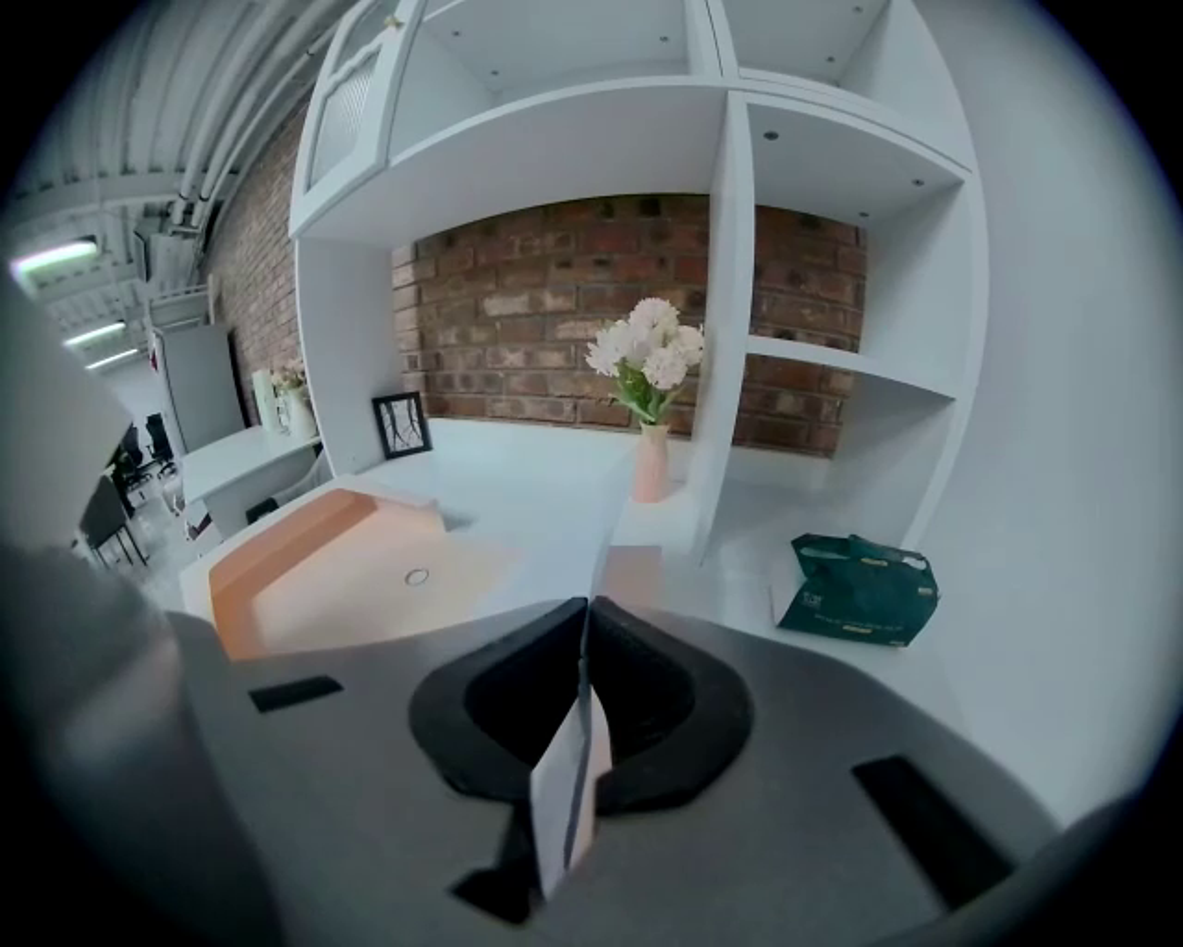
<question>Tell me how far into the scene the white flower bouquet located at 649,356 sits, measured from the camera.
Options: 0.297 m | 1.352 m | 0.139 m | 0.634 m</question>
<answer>0.297 m</answer>
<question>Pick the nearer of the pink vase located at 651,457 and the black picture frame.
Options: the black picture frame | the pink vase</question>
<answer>the pink vase</answer>
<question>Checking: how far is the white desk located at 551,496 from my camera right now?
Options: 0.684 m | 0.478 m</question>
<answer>0.478 m</answer>
